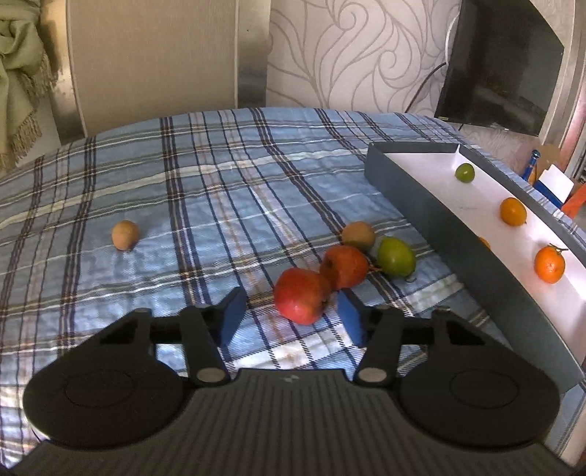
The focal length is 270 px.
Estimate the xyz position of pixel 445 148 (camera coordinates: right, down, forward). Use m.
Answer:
(0.212, -0.112, 0.325)

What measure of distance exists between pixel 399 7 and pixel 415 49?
12.5cm

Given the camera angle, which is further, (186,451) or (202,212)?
(202,212)

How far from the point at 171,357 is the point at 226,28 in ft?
1.488

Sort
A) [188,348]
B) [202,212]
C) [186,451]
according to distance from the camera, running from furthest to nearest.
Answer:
[202,212], [188,348], [186,451]

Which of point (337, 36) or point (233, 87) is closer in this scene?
point (233, 87)

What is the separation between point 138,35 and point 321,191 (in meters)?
0.380

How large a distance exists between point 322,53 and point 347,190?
383 millimetres

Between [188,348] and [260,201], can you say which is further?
[260,201]

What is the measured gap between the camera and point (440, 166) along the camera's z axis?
0.325m

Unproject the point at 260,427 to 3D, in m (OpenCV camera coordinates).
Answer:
(-0.006, 0.040, 0.044)

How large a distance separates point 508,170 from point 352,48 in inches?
16.10

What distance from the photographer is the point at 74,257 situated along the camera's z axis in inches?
7.04

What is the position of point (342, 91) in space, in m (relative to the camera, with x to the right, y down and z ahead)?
(0.114, -0.313, 0.558)

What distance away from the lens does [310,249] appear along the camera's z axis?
0.210 metres

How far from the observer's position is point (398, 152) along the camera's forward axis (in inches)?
11.78

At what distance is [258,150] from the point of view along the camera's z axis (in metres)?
0.327

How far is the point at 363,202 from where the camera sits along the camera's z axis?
263mm

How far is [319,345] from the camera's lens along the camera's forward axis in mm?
153

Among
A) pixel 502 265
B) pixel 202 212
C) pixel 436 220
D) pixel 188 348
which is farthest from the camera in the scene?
pixel 202 212

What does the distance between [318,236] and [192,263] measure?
101 mm

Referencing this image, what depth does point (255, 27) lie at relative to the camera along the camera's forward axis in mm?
354

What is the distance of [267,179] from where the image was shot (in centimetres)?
28.0
